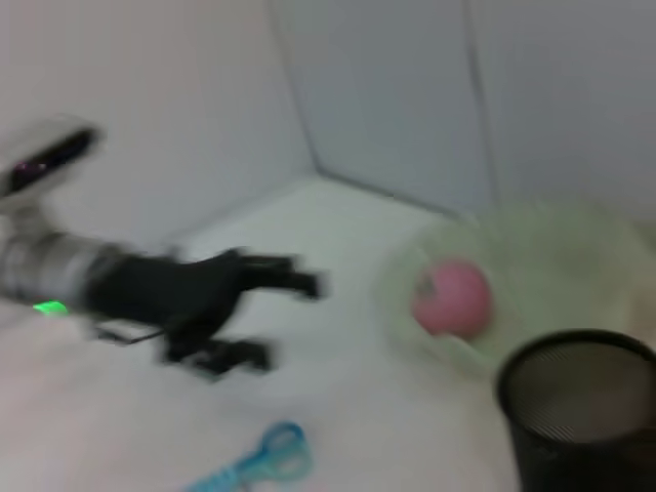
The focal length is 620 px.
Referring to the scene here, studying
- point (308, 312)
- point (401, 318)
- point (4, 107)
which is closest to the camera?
point (401, 318)

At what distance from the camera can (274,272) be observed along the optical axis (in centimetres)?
44.9

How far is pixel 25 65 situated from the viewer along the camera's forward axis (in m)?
0.728

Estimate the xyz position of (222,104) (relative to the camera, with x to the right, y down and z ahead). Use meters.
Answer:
(-0.155, -0.198, 0.861)

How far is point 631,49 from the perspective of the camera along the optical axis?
436mm

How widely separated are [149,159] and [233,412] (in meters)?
0.431

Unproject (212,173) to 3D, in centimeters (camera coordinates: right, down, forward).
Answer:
(-17.4, -10.5, 88.4)

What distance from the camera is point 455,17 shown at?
22.17 inches

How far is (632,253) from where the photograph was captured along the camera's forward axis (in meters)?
0.479

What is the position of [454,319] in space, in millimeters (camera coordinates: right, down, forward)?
(95, 57, 492)

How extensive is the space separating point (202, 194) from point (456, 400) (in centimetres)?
53.9

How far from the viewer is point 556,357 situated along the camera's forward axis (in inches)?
13.76

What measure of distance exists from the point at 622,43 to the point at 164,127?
580 mm

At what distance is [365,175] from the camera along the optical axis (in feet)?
2.787

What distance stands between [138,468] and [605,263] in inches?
16.14

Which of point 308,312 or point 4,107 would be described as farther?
point 4,107

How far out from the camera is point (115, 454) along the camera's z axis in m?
0.527

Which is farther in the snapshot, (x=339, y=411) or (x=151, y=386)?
(x=151, y=386)

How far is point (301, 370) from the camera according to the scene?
549 millimetres

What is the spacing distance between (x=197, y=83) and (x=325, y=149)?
201mm

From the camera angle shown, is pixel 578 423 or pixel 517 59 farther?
pixel 517 59

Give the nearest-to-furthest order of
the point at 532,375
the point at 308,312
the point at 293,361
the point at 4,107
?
1. the point at 532,375
2. the point at 293,361
3. the point at 308,312
4. the point at 4,107

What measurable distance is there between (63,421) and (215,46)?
1.657 ft
